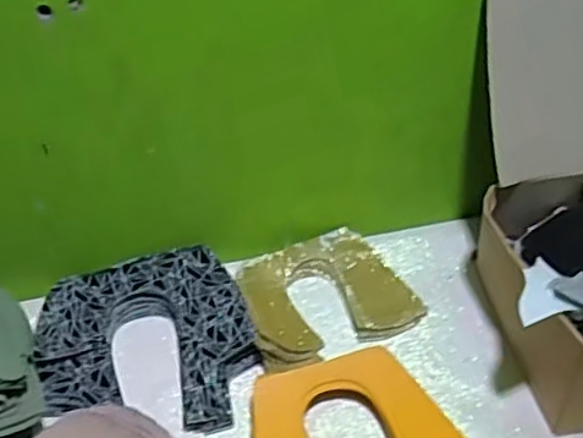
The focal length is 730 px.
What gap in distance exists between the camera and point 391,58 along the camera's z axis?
683mm

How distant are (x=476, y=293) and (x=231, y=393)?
0.254 metres

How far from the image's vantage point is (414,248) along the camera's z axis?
736 mm

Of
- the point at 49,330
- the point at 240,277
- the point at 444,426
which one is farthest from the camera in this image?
the point at 240,277

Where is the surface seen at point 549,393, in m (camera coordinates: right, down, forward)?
(0.212, 0.143, 0.602)

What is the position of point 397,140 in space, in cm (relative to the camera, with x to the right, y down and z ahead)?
(10.4, -7.7, 71.4)

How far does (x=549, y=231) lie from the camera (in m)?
0.622

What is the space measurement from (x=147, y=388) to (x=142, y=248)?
0.138 metres

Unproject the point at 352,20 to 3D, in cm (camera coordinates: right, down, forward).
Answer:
(5.6, -18.2, 66.8)

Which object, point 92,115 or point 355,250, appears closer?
point 92,115

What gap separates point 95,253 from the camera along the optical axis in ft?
2.296

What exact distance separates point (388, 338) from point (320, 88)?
0.794 ft

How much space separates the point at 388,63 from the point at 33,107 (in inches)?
12.59

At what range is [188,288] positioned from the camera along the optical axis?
0.681 meters

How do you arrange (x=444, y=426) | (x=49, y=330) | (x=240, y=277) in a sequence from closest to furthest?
(x=444, y=426) → (x=49, y=330) → (x=240, y=277)

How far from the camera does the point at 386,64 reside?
2.247 feet

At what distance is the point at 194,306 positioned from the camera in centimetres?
66.4

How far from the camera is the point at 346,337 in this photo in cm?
66.8

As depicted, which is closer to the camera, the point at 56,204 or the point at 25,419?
the point at 25,419

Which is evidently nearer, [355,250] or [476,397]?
[476,397]

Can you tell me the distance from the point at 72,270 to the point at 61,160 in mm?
128

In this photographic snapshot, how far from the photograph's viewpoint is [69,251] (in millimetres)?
695

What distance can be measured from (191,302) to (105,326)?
3.17 inches
